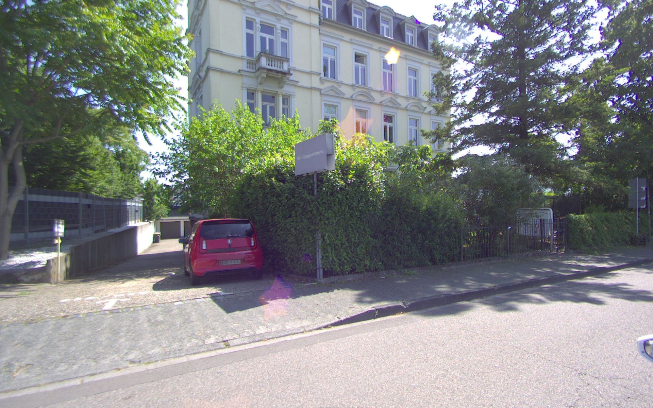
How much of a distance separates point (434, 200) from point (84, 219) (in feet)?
47.6

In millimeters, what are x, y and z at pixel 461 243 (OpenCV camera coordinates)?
(3935, 1061, 9959)

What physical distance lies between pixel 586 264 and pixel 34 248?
16.1m

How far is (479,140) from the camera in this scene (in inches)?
648

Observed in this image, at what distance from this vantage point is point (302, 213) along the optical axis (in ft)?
24.0

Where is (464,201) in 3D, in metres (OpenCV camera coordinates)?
(4.39, -0.15, 10.85)

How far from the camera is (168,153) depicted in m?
11.2

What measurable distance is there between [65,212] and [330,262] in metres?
11.4

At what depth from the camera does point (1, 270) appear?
327 inches

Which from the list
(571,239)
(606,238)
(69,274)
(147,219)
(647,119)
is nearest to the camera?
(69,274)

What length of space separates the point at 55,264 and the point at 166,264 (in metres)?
4.03

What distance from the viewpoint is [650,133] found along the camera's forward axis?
15859mm

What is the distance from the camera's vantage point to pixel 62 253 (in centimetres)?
998

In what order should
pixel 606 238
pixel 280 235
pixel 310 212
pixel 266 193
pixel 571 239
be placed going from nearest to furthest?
pixel 310 212 → pixel 280 235 → pixel 266 193 → pixel 571 239 → pixel 606 238

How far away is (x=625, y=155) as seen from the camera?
1549 centimetres

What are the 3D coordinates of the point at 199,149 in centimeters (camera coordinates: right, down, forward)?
(-497, -211, 1282)

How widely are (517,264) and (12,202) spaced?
13.8 metres

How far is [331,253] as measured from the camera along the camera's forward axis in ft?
23.7

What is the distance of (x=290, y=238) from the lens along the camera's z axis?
7670 millimetres

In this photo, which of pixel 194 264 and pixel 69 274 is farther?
pixel 69 274

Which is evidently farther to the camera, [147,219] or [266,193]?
[147,219]

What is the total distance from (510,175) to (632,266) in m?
4.04

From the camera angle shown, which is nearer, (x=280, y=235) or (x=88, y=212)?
(x=280, y=235)
